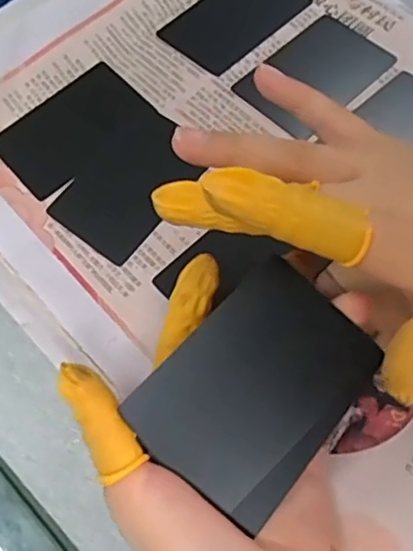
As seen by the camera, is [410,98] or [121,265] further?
[410,98]

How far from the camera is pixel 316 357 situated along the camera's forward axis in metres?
0.310

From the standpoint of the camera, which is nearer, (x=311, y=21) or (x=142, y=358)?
(x=142, y=358)

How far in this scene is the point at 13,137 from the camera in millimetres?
330

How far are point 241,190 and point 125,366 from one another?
125 mm

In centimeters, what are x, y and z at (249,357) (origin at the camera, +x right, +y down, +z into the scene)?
(2.1, 4.2, 31.3)

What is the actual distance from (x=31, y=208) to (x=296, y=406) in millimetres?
171

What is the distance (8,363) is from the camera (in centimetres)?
31.9

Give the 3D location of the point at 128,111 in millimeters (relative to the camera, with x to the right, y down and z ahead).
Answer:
(-46, -95, 338)

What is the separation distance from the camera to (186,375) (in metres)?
0.310

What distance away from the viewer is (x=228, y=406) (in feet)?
1.011

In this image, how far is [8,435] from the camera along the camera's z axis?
0.991 feet

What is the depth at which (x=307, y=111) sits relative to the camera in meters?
0.242

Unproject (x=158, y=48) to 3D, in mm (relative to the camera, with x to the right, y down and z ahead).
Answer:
(-30, -136, 352)

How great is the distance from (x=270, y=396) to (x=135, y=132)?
0.161m

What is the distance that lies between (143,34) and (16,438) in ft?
0.803

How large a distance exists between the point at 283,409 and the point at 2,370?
149mm

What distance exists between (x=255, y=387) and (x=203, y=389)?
2.7 centimetres

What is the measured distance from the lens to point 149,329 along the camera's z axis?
0.938 ft

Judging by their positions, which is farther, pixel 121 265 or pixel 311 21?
pixel 311 21

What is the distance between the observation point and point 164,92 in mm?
341
